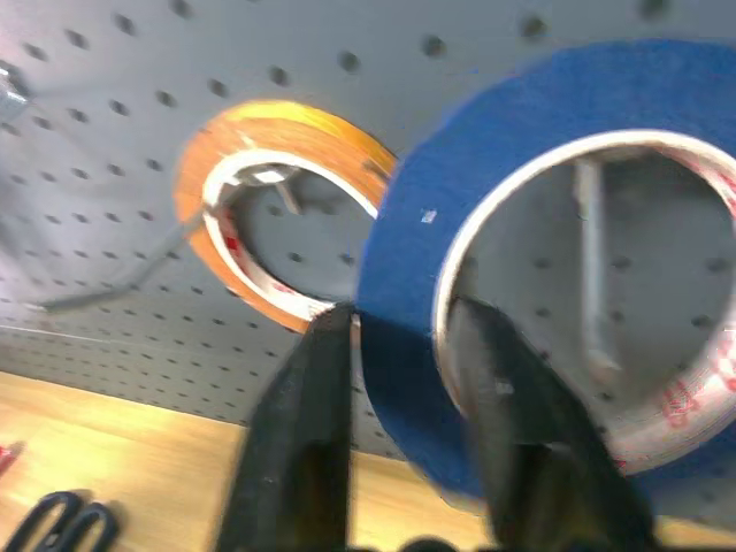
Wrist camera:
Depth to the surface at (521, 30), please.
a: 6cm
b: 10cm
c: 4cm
b: 10cm
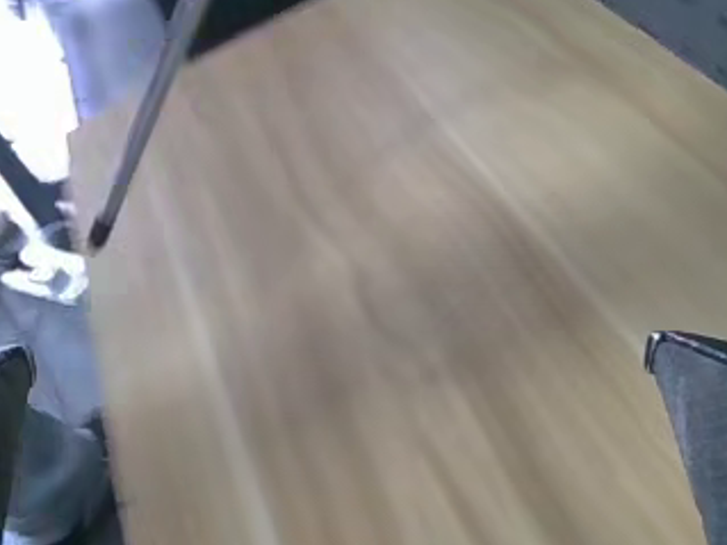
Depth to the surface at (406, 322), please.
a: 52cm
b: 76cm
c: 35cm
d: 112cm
c: 35cm
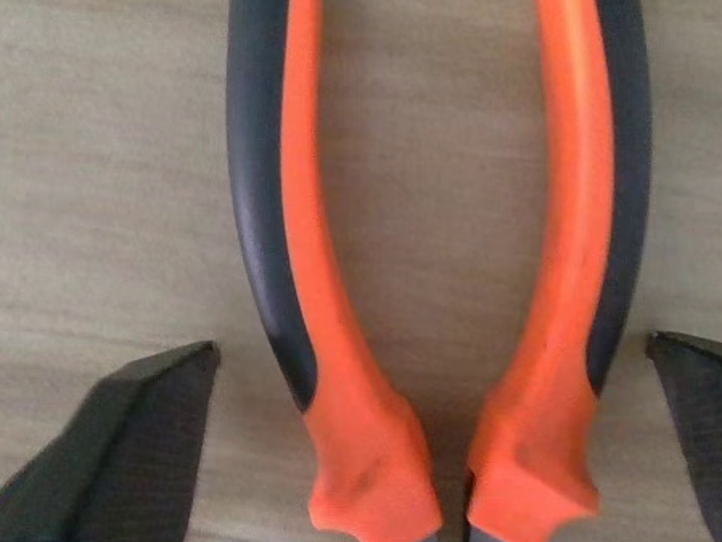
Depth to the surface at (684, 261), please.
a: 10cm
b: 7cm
a: 10cm
